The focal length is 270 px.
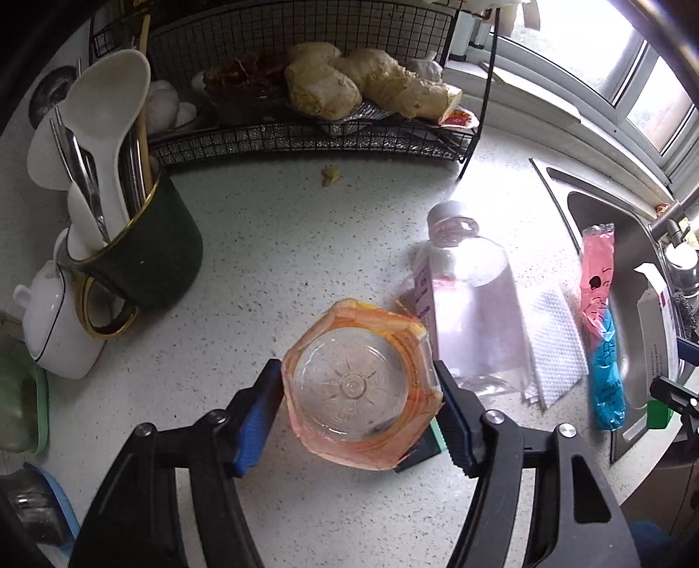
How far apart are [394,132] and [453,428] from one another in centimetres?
27.7

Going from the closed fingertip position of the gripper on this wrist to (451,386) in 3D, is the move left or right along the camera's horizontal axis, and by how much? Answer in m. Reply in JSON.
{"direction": "right", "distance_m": 0.036}

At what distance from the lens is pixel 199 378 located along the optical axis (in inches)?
6.93

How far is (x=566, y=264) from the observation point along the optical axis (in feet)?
0.844

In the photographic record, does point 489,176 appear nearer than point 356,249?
No

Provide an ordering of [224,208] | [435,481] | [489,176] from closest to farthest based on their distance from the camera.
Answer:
1. [435,481]
2. [224,208]
3. [489,176]

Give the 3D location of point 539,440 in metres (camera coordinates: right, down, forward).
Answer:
(0.061, 0.048, 0.062)

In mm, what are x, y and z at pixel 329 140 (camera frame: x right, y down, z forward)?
(-26, -161, 248)

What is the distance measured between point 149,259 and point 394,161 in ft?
0.908

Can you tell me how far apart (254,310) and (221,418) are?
0.462 feet

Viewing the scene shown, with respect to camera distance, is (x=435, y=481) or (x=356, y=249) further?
(x=356, y=249)

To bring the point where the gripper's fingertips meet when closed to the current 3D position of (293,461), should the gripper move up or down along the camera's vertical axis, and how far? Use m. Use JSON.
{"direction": "down", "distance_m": 0.085}

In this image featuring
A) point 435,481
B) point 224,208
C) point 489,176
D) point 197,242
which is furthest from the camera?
point 489,176

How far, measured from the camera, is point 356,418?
0.293 feet

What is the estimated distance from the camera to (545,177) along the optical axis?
0.326 m

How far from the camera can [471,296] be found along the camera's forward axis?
7.39 inches

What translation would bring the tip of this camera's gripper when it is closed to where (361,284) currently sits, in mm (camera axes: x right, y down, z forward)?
(6, -42, 90)

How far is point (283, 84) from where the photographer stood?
195 millimetres

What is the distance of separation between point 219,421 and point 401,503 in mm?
161

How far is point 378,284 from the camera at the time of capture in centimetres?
22.2

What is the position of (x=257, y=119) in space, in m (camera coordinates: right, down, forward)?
(-0.098, -0.175, 0.215)

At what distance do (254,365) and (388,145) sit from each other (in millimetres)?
255

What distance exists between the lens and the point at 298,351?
0.096 meters

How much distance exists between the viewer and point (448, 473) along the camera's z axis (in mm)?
162

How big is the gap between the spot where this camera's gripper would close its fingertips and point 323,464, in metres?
0.094

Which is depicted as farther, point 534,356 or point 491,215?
point 491,215

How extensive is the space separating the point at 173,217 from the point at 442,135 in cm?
27.1
